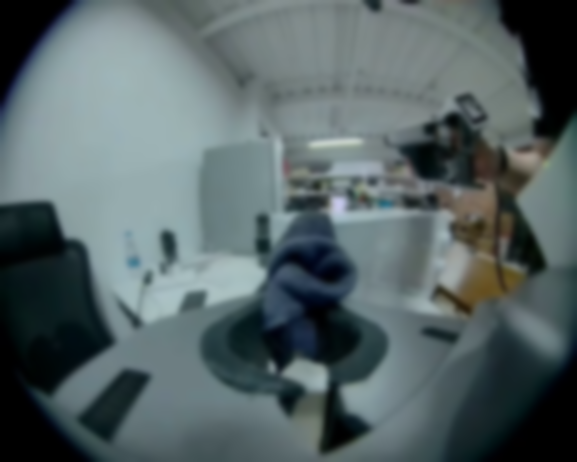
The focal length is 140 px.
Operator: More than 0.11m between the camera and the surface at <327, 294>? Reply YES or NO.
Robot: NO.
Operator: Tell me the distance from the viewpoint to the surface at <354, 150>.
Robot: Approx. 3.14m.
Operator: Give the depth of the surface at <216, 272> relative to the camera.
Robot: Approx. 0.57m.
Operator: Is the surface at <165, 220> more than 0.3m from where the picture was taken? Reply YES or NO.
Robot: YES.
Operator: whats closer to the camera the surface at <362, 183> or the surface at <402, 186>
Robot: The surface at <362, 183>.
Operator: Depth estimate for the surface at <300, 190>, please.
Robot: Approx. 3.35m.
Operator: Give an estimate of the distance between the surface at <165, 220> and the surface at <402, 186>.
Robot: Approx. 5.34m.
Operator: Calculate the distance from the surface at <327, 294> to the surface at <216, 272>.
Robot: Approx. 0.63m.
